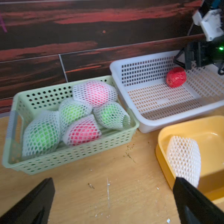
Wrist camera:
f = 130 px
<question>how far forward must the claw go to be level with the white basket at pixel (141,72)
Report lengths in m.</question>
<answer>Around 0.422m</answer>
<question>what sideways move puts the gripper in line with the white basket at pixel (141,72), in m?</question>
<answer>0.113m right</answer>
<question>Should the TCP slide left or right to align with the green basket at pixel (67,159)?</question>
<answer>Left</answer>
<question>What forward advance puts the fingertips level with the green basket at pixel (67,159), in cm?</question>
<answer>Around 15.9cm</answer>
